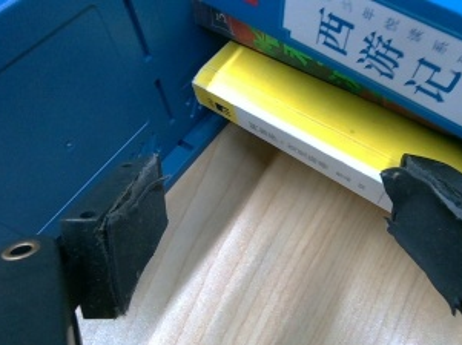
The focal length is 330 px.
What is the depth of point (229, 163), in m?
0.165
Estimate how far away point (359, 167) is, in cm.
9.5
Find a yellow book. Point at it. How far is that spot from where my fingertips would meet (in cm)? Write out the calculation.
Where the fingertips would meet: pixel (287, 190), depth ≈ 11.2 cm
Yellow book: pixel (293, 121), depth ≈ 11.4 cm
Ahead = object depth − fingertip depth = 11.4 − 11.2 = 0.2 cm
Right of the fingertips ≈ 0.2 cm
Down from the fingertips ≈ -2.3 cm
Distance = √(ahead² + right² + down²) = √(0.2² + 0.2² + (-2.3)²) = 2.3 cm
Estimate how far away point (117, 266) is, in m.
0.072
